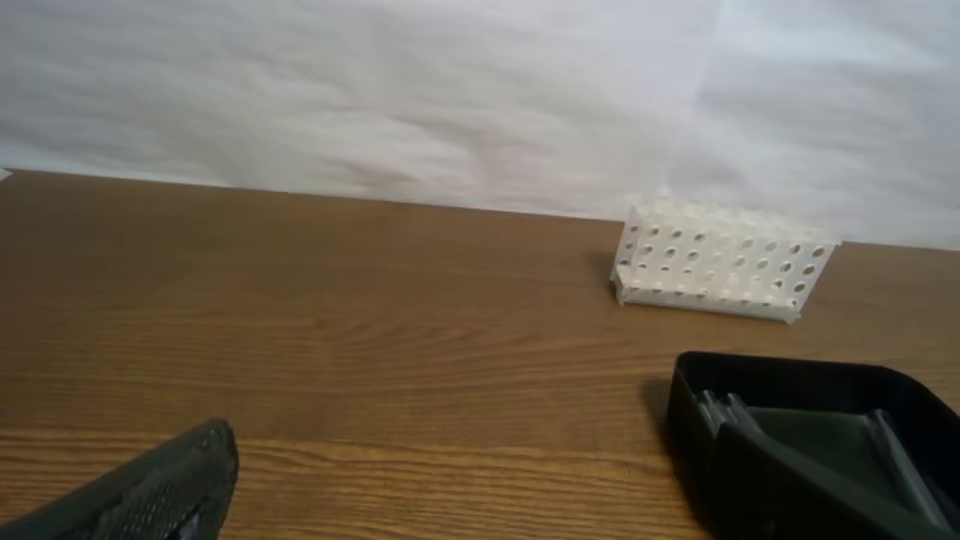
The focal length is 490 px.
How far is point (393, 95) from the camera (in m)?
0.570
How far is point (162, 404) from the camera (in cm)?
31.2
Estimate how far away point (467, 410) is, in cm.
33.5
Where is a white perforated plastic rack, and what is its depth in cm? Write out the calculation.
Location: (708, 257)
Endpoints: (618, 249), (823, 271)
Size in pixels = sqrt((823 - 618)**2 + (271 - 249)**2) = 206 px
Actual size ~ 19.0 cm
Distance = focal length * actual size / size in pixels = 490 * 19.0 / 206 = 45.2 cm
